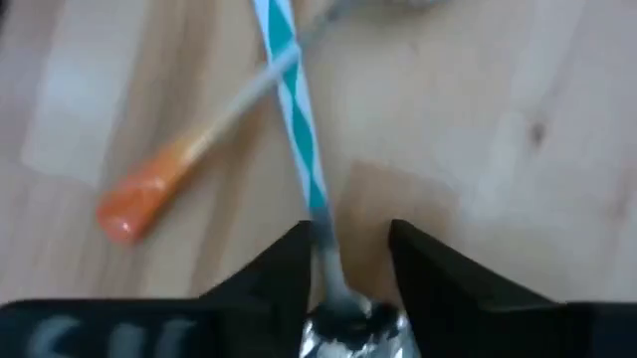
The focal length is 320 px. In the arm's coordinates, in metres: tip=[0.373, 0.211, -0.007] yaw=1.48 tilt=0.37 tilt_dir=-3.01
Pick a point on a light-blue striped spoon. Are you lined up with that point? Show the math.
Light-blue striped spoon: pixel (297, 130)
Where the gripper would land: (354, 235)
Error right in the image ≈ -0.017 m
Error up in the image ≈ 0.033 m
Image right, in the arm's axes = (cos(yaw), sin(yaw)) = (cos(1.48), sin(1.48)) = (0.091, 0.996)
Image up, in the arm's axes = (-sin(yaw), cos(yaw)) = (-0.996, 0.091)
Move = error right * image right + error up * image up = -0.017 * (0.091, 0.996) + 0.033 * (-0.996, 0.091) = (-0.034, -0.014) m
Target = tip + move = (0.373, 0.211) + (-0.034, -0.014) = (0.339, 0.197) m
Length of the move = sqrt((-0.034)^2 + (-0.014)^2) = 0.037 m
Lined up (within 0.02 m)? 0.037 >= 0.02, so no
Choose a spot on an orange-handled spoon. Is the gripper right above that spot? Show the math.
Orange-handled spoon: pixel (159, 181)
Where the gripper would land: (354, 235)
Error right in the image ≈ -0.058 m
Error up in the image ≈ 0.018 m
Image right, in the arm's axes = (cos(yaw), sin(yaw)) = (cos(1.48), sin(1.48)) = (0.091, 0.996)
Image up, in the arm's axes = (-sin(yaw), cos(yaw)) = (-0.996, 0.091)
Move = error right * image right + error up * image up = -0.058 * (0.091, 0.996) + 0.018 * (-0.996, 0.091) = (-0.023, -0.056) m
Target = tip + move = (0.373, 0.211) + (-0.023, -0.056) = (0.350, 0.155) m
Length of the move = sqrt((-0.023)^2 + (-0.056)^2) = 0.061 m
Lined up (within 0.02 m)? 0.061 >= 0.02, so no
